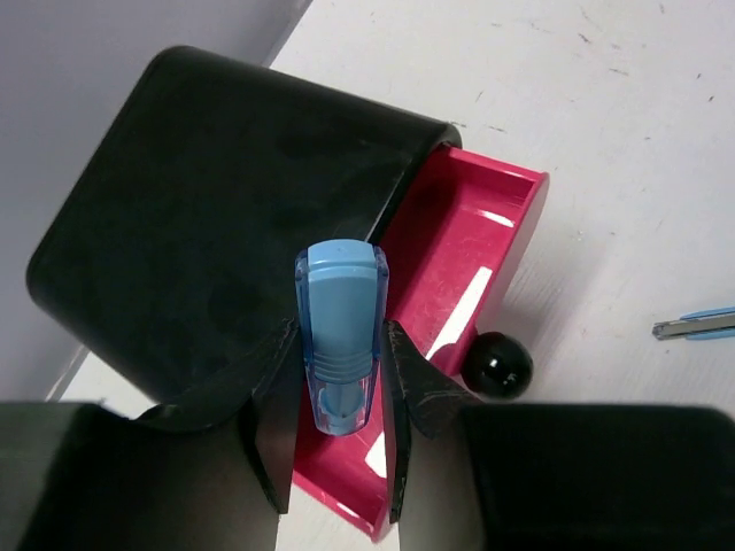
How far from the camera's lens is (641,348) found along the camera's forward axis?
308mm

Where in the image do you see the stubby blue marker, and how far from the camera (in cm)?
(341, 304), 12.8 cm

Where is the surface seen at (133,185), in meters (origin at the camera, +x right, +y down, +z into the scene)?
(-0.123, -0.052, 0.244)

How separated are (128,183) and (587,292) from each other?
31.2 centimetres

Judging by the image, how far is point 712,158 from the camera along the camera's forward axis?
1.065 feet

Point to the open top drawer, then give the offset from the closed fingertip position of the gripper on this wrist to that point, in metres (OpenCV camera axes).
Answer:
[523, 230], offset (0.076, -0.038, 0.044)

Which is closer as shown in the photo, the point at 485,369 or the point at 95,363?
the point at 485,369

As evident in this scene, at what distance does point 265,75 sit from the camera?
0.240m

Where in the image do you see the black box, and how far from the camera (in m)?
[207,207], 0.223 m

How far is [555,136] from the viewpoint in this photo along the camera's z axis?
36.7cm

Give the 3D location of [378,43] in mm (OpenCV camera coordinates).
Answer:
(20, -238, 450)

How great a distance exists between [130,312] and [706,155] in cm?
39.7

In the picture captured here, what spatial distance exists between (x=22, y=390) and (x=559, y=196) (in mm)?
547

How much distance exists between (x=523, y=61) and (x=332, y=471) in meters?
0.371

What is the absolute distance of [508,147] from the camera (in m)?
0.378

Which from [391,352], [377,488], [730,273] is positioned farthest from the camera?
[730,273]

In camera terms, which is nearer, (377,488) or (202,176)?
(377,488)

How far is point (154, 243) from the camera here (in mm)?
229

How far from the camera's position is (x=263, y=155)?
0.221 metres

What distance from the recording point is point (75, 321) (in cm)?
24.0
